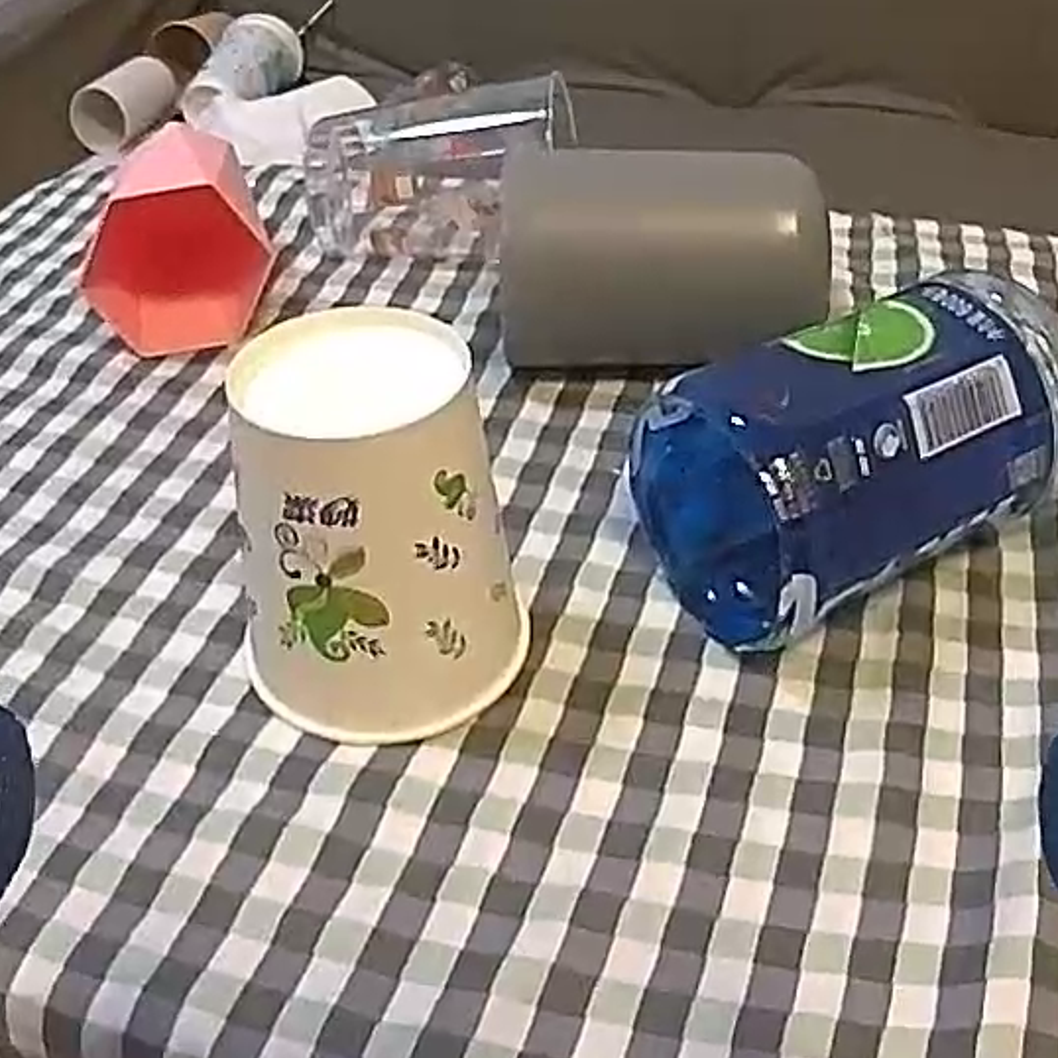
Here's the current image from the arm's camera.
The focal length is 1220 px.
Query: Swiping on a touchscreen showing this image from the paper cup straight over to the blue bottle located at (850,457), would the swipe go left or right?
Result: Right
Query: If things can only be pushed leftward in the camera's view, which of the blue bottle located at (850,457) or the paper cup should be pushed to widen the gap between them?
Result: The paper cup
